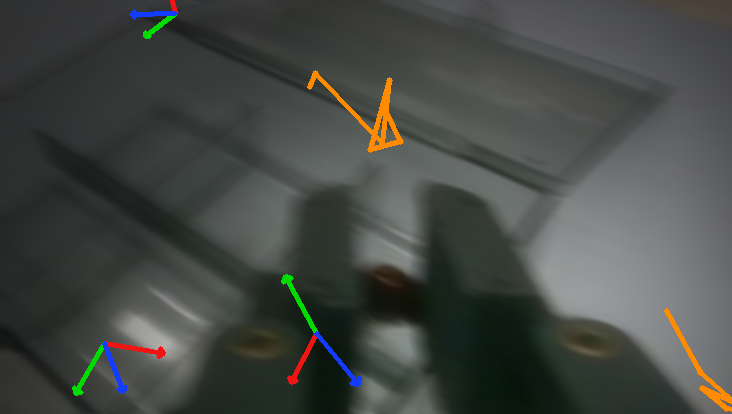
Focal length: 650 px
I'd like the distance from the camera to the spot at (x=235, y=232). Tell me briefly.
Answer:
Its depth is about 236 millimeters.
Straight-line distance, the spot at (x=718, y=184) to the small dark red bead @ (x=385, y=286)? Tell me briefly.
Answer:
It comes to 201 millimeters.
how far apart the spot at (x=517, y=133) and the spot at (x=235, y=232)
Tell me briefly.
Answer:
Around 122 millimeters.
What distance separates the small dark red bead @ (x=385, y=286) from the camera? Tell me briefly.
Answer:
Somewhere near 98 millimeters.
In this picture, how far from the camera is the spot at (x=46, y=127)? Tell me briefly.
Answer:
About 247 millimeters.
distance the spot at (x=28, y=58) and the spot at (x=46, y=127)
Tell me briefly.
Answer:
About 97 millimeters.
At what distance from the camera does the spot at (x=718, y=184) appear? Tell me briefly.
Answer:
251 millimeters or so.
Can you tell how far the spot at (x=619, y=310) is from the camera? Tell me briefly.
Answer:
Roughly 215 millimeters.
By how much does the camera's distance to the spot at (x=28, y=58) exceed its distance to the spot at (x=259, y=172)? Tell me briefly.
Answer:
My estimate is 63 millimeters.
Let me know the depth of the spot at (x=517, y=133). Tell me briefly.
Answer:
About 271 millimeters from the camera.
